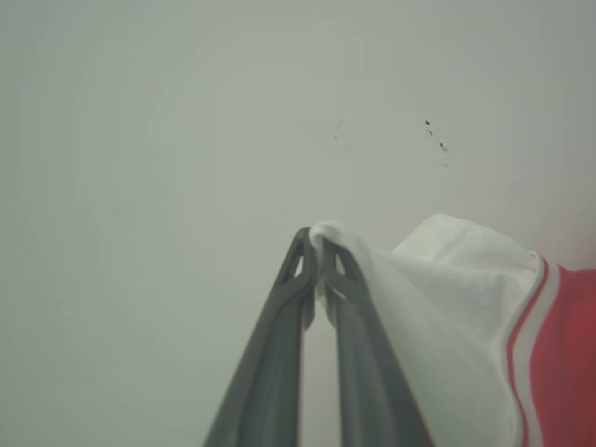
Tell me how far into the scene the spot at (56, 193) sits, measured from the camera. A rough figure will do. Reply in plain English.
Looking through the camera, the spot at (56, 193) is about 11 inches away.
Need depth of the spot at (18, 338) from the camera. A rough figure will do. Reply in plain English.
From the lens, the spot at (18, 338) is about 11 inches away.
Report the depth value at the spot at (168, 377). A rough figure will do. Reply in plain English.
In camera coordinates, the spot at (168, 377) has a depth of 11 inches.
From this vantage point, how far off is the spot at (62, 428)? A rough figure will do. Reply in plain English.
Seen from the camera, the spot at (62, 428) lies at a depth of 12 inches.
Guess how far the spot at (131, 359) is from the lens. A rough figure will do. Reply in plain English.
The depth of the spot at (131, 359) is 11 inches.
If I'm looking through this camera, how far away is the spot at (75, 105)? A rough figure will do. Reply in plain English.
From the viewpoint of this photo, the spot at (75, 105) is 11 inches away.
